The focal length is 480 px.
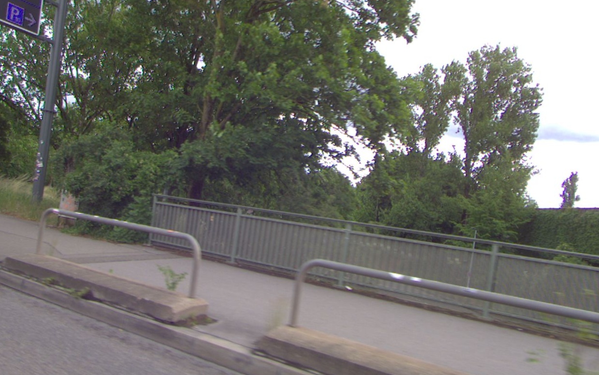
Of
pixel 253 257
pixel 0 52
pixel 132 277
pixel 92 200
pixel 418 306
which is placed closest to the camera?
pixel 132 277

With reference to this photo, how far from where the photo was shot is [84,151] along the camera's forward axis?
11.9m

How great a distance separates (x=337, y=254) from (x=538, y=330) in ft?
11.3

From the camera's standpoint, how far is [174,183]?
11777 mm

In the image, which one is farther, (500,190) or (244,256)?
(500,190)

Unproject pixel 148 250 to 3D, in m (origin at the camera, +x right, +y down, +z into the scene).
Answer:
(-3.37, 1.35, 10.35)

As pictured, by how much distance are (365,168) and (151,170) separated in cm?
608

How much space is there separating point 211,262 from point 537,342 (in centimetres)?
610

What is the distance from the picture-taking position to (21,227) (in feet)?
38.0

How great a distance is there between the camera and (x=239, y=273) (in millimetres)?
8973

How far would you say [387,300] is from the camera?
830cm

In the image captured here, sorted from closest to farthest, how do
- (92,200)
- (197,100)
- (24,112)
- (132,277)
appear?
(132,277)
(92,200)
(197,100)
(24,112)

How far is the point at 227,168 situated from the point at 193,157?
108 cm

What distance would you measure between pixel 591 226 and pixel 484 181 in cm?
1098

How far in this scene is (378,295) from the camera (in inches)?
340

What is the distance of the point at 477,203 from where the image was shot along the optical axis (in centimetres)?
4297

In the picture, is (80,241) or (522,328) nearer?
(522,328)

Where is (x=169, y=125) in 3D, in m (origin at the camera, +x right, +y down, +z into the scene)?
(-5.42, -2.48, 19.61)

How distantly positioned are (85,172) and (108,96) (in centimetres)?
704

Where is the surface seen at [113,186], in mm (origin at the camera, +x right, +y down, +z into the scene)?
(-4506, -25, 11295)

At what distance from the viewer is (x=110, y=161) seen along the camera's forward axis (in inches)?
454

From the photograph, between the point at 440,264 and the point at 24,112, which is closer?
the point at 440,264

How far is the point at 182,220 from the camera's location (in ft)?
35.5
